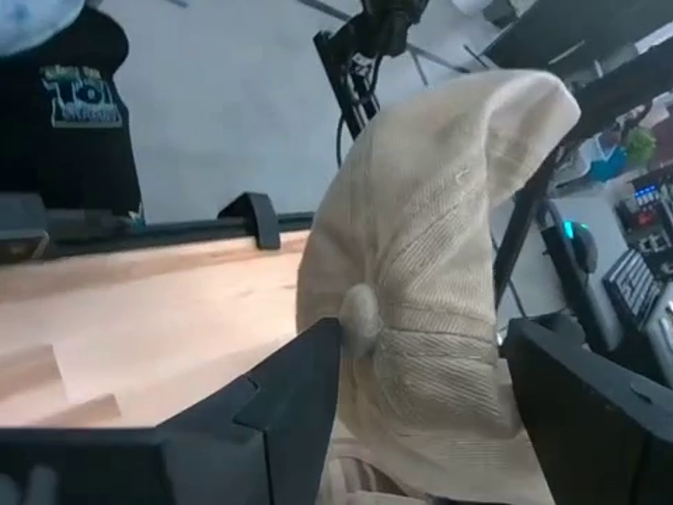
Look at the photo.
Q1. In a straight line, how far is the hat at x=453, y=435 from the fingertips (cm)?
A1. 2.4

